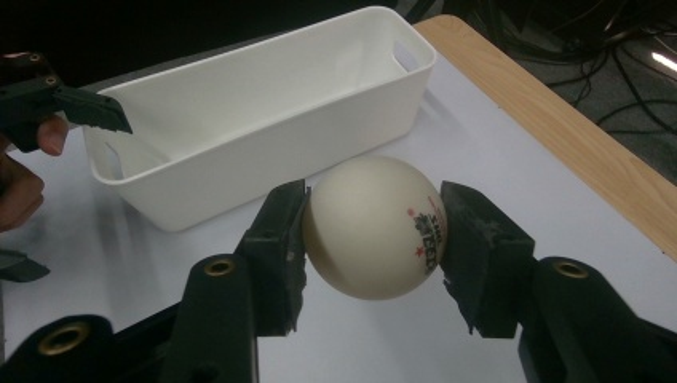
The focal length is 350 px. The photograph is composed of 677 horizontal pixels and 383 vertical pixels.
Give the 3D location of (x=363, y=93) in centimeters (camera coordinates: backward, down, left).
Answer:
(-27.0, -7.6, -2.0)

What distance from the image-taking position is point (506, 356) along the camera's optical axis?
0.837ft

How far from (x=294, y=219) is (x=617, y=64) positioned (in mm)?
1816

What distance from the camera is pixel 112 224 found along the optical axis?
314 mm

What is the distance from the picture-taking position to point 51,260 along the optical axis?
0.30 metres

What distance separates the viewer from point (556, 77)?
1.37 metres

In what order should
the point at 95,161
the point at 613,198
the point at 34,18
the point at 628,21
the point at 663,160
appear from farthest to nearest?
the point at 628,21 > the point at 663,160 > the point at 34,18 > the point at 613,198 > the point at 95,161

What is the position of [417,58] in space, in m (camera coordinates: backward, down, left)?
(-0.316, -0.121, -0.073)

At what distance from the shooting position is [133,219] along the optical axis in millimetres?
316

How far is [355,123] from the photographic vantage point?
29.9 cm

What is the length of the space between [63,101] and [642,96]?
1741 millimetres

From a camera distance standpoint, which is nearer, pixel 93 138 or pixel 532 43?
pixel 93 138

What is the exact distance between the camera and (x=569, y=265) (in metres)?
0.07

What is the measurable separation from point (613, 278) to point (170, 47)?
1304mm

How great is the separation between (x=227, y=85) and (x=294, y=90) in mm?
71

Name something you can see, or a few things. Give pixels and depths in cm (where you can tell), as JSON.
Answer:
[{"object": "white ping-pong ball", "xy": [376, 229]}, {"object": "bin", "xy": [264, 112], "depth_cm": 36.0}]

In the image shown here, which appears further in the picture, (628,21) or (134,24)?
(628,21)

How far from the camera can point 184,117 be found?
31.8 centimetres
